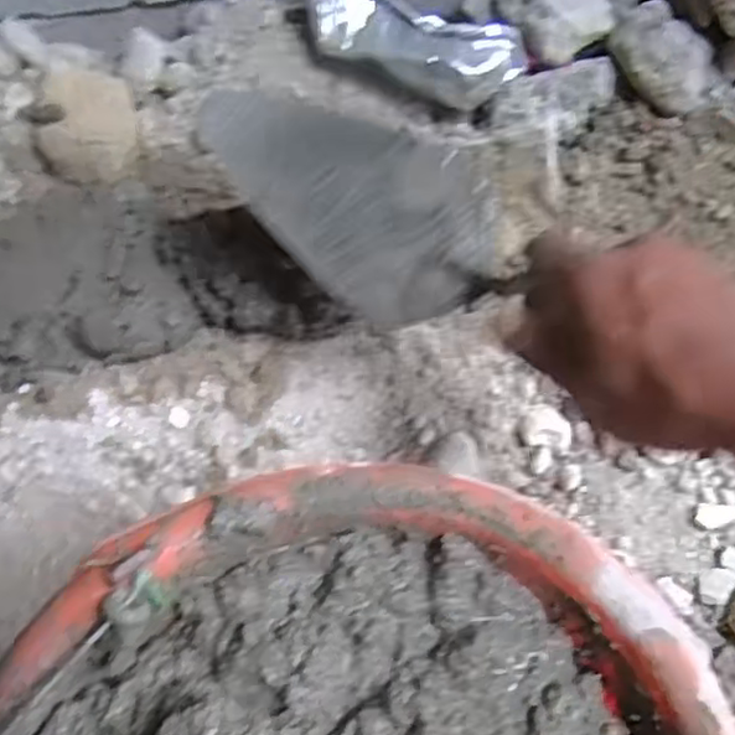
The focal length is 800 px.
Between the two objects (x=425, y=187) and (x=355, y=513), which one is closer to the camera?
(x=355, y=513)

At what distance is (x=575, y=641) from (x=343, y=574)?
0.337 ft

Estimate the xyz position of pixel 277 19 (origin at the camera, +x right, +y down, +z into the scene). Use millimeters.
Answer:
(-60, -231, 554)

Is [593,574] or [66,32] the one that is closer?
[593,574]

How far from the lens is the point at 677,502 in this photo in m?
0.481

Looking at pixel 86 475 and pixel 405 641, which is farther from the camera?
pixel 86 475

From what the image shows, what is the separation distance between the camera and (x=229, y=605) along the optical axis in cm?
29.6

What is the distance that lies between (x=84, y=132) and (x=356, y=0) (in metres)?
0.189

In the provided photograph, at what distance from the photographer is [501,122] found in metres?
0.547

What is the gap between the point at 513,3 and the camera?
553mm

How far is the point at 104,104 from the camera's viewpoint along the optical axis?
51.4 cm

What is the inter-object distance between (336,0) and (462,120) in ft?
0.374

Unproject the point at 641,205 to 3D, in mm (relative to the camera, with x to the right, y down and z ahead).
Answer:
(183, -107, 540)

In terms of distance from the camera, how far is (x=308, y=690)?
281 mm

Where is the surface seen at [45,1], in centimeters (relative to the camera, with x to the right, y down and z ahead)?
(-20.6, -23.2, 53.2)

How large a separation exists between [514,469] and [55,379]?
28.5 cm

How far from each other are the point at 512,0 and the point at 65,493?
1.412ft

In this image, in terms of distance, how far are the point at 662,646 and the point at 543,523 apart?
6.3 cm

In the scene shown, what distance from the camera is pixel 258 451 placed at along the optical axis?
476 millimetres

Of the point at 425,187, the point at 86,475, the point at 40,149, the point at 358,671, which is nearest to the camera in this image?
the point at 358,671

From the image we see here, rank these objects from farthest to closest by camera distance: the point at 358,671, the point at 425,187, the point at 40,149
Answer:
the point at 40,149
the point at 425,187
the point at 358,671

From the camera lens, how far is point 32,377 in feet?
1.560

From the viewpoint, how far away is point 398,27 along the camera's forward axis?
52.4 cm
